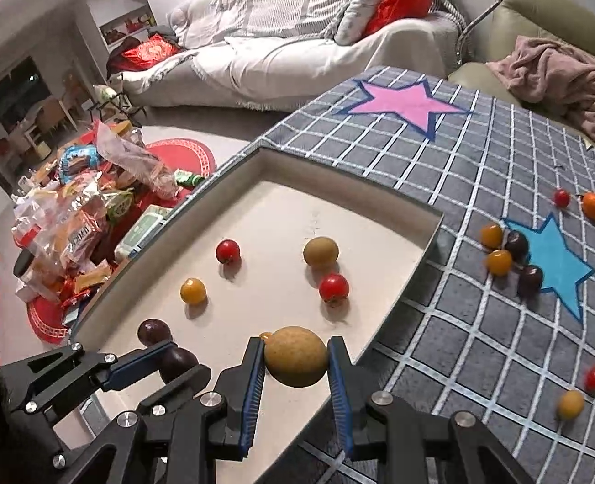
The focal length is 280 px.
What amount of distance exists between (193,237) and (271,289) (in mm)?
109

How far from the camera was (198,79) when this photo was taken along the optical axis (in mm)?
1388

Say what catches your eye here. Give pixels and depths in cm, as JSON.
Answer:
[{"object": "tan fruit", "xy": [295, 356], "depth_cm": 10.1}]

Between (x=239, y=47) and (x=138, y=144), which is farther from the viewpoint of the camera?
(x=239, y=47)

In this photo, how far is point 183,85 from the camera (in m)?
1.519

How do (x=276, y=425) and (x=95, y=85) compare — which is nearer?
(x=276, y=425)

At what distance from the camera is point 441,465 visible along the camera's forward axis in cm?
5.4

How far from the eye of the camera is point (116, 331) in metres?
0.222

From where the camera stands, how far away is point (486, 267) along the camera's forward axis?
204 mm

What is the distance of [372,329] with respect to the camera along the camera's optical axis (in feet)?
0.619

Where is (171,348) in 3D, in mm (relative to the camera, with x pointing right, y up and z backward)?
(-81, -66, -157)

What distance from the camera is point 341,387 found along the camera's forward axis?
0.268 ft

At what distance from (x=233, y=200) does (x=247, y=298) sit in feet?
0.402

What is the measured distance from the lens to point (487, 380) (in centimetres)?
14.8

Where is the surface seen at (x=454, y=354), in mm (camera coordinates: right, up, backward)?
(112, -77, -166)

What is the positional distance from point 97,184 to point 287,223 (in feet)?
1.909

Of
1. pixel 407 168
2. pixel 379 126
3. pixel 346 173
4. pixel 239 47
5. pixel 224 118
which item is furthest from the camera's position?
pixel 224 118

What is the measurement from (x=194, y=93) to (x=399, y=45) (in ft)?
4.332
